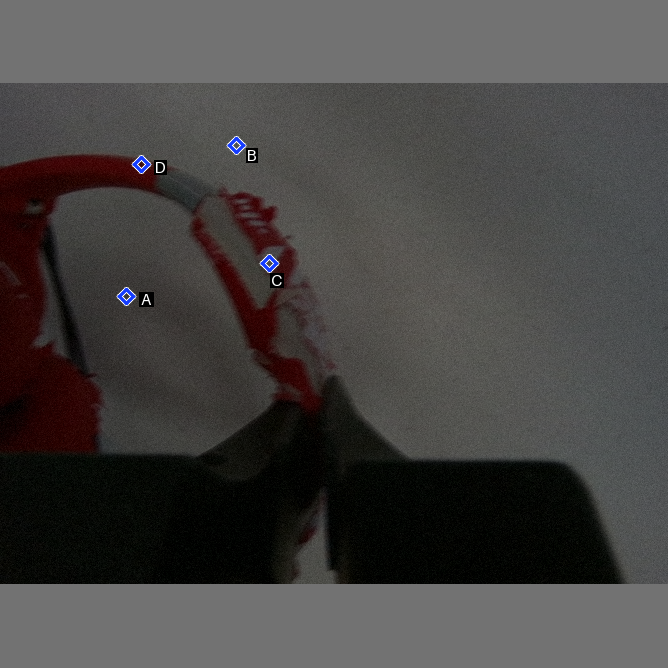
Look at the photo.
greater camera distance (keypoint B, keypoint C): keypoint B
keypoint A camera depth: 261 millimeters
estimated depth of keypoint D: 113 millimeters
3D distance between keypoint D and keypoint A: 169 millimeters
